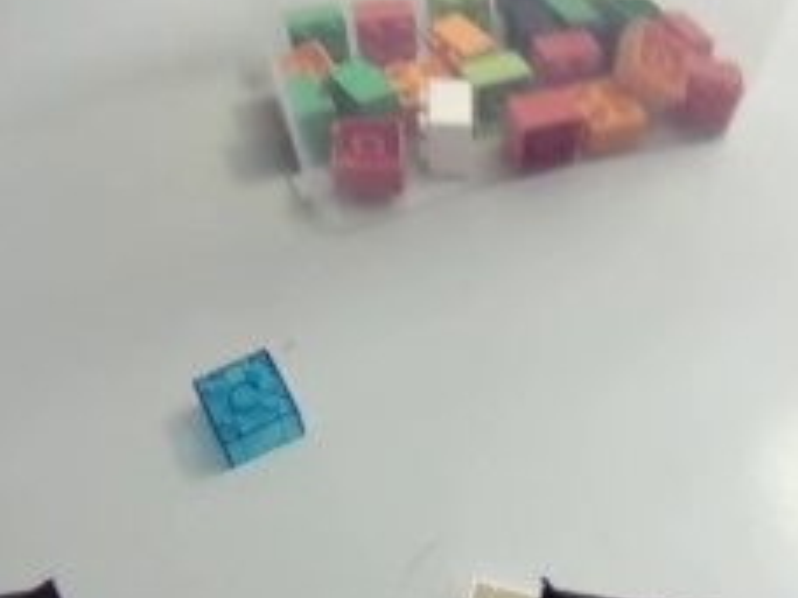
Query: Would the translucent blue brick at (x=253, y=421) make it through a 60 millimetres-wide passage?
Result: yes
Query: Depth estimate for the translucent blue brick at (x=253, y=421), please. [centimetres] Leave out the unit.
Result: 28.9
